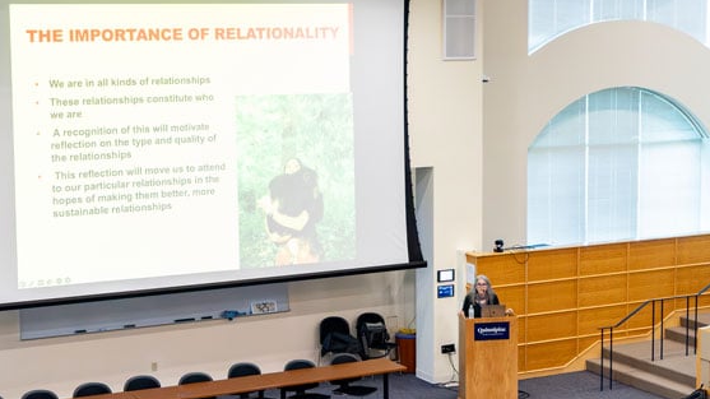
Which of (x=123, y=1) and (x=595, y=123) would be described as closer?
(x=123, y=1)

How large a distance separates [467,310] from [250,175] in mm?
2758

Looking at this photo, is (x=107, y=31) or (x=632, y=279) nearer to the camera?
(x=107, y=31)

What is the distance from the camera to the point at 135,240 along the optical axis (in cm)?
1345

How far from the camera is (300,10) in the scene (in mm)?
14160

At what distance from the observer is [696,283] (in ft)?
56.6

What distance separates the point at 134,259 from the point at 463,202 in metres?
4.06

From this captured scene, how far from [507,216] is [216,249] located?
15.0ft

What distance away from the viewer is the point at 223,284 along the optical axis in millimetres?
14002

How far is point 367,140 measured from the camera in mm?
14673

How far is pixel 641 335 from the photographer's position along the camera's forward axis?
16813mm

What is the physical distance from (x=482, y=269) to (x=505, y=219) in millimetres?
1551

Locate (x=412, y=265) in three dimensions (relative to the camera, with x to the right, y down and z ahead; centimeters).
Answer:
(65, 75, 1507)

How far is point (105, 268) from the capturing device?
44.0ft

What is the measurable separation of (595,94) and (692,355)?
383 cm

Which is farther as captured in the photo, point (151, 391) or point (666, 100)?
point (666, 100)

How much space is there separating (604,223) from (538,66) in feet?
7.99

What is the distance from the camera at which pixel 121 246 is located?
1339 centimetres

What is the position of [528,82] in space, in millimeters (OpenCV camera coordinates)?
(2175, -1464, 16861)

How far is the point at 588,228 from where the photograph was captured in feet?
58.2

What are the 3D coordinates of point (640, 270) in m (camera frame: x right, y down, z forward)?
(3.60, 0.90, 16.78)
